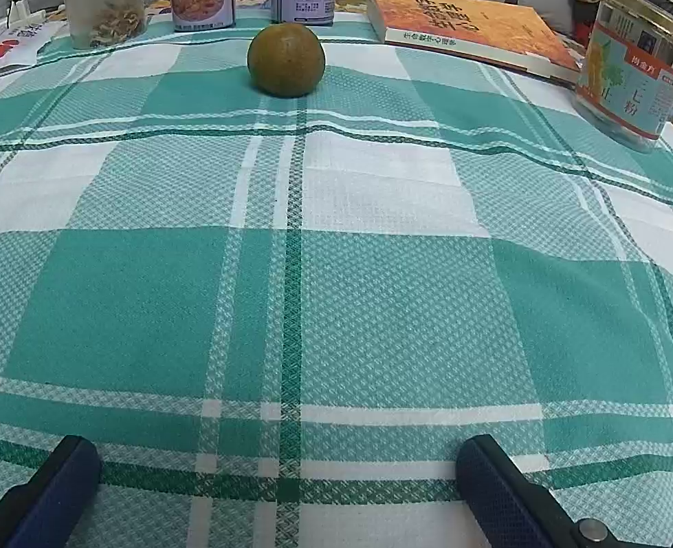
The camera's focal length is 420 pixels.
Of the two, the point at <249, 360> and the point at <536, 131>, the one nearest the camera is the point at <249, 360>.
Of the two, the point at <182, 241> and the point at <172, 427>, the one nearest the camera is the point at <172, 427>.
Of the two, the point at <368, 459> and the point at <351, 321>, the one nearest the camera is the point at <368, 459>.
The point at <357, 449> is at a depth of 10.9 cm.
The point at <172, 427> and the point at <536, 131> are 27.3 cm apart.
